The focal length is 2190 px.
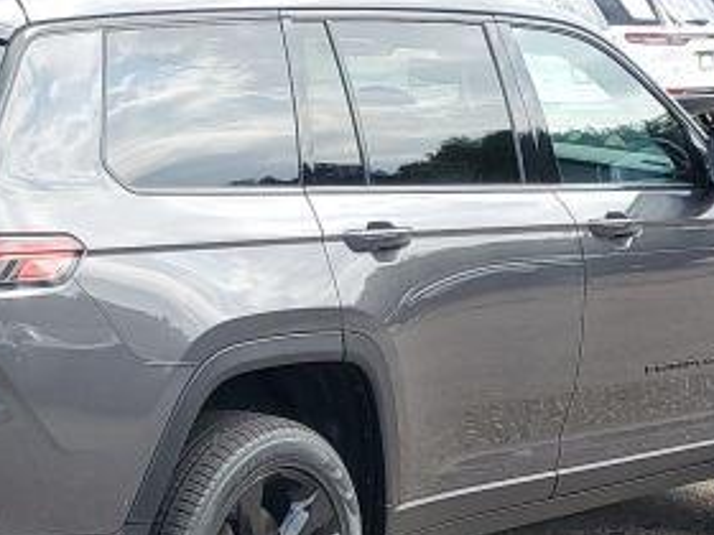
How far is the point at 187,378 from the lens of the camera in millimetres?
4649

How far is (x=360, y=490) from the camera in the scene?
5383mm

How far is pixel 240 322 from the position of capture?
4.77 meters

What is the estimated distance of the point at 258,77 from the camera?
513cm

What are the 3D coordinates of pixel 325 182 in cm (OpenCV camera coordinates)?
(-8, -20, 520)

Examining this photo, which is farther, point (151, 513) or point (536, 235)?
point (536, 235)

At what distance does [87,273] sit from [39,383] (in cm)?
26

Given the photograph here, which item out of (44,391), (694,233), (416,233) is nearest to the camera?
(44,391)

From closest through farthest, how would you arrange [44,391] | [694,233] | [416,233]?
[44,391]
[416,233]
[694,233]

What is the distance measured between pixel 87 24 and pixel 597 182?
189 cm

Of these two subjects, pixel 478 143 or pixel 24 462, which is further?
pixel 478 143

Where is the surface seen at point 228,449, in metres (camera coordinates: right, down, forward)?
(-0.28, 0.40, 4.79)

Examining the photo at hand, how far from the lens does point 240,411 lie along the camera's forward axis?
16.4 ft

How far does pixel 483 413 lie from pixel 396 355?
0.43m

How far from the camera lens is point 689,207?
636 cm

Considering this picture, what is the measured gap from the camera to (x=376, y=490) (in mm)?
5366

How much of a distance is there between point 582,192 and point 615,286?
272 millimetres

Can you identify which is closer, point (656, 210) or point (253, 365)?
point (253, 365)

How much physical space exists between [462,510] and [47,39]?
5.79 feet

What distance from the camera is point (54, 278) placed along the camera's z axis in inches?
174

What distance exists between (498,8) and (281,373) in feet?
4.36

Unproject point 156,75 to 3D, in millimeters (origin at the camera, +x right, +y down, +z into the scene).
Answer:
(-445, -428, 4870)

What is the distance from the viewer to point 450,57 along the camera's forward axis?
5705 mm
